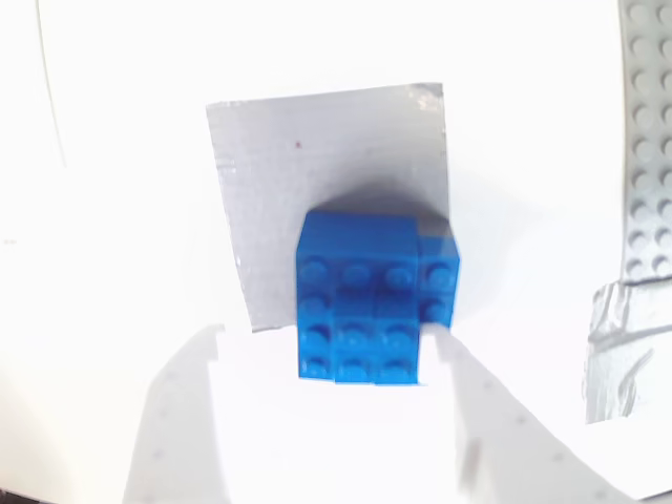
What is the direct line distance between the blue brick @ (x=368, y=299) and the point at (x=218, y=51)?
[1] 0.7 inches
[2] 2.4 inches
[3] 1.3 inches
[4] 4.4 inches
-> 2
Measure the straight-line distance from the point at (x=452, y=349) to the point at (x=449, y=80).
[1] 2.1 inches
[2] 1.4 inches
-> 1
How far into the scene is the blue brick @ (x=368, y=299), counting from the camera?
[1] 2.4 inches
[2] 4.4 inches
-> 2
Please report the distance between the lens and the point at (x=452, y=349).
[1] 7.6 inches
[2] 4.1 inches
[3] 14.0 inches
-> 2
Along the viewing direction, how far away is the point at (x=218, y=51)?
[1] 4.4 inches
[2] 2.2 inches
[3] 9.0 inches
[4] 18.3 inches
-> 1
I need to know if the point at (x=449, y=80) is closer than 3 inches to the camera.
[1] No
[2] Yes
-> 1
